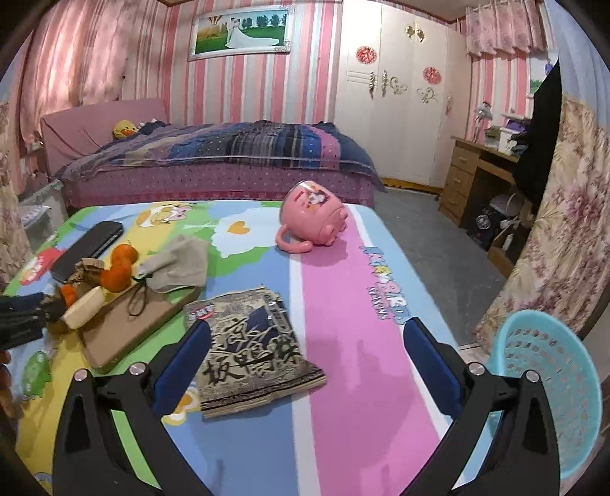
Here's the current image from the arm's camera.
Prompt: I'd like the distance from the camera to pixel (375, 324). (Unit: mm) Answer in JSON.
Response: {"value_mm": 212}

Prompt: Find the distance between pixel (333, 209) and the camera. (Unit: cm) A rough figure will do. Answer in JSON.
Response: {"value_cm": 29}

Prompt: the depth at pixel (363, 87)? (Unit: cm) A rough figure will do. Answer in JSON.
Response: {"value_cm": 186}

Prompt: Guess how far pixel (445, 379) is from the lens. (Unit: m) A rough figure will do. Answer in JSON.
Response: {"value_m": 0.06}

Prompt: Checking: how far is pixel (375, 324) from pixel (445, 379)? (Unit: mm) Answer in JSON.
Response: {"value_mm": 151}

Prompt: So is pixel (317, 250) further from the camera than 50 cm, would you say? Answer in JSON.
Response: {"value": false}

